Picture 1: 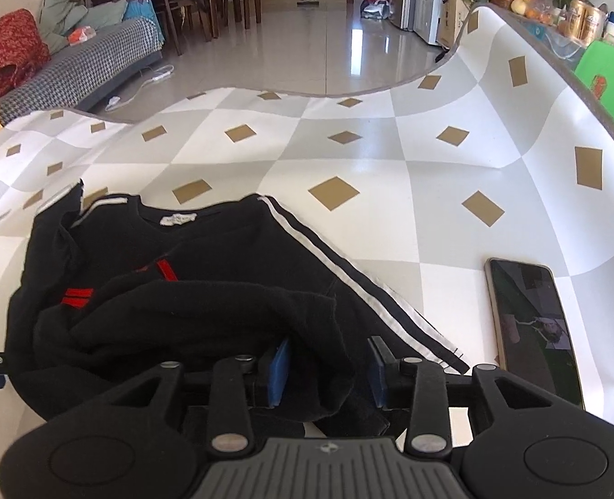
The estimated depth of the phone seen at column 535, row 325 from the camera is 23 cm.
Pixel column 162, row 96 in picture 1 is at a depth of 143 cm.
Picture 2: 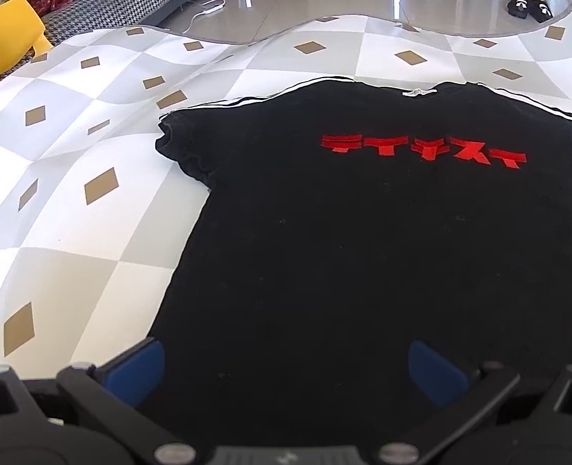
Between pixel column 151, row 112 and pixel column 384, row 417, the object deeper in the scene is pixel column 151, row 112.
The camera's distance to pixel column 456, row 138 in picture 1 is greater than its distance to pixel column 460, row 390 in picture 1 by 40 cm.
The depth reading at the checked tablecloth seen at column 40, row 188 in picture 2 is 45 cm.
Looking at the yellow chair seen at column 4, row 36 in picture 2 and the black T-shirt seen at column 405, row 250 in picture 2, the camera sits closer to the black T-shirt.
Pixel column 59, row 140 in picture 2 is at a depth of 59 cm.
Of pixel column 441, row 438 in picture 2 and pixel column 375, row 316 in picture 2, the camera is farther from pixel column 375, row 316 in picture 2.
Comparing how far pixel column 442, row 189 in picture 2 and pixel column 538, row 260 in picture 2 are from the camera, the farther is pixel column 442, row 189 in picture 2.
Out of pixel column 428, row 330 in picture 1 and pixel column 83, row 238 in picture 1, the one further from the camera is pixel column 83, row 238 in picture 1.
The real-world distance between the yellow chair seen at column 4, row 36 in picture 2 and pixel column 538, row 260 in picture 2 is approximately 115 cm.
